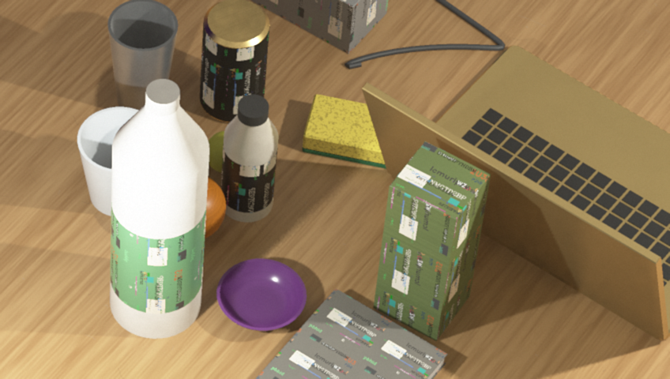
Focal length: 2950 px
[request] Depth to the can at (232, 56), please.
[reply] 2.92 m
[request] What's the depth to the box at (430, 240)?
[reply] 2.74 m
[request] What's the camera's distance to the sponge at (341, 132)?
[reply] 2.97 m
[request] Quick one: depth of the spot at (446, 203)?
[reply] 2.71 m
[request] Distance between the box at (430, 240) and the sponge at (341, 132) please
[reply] 0.26 m
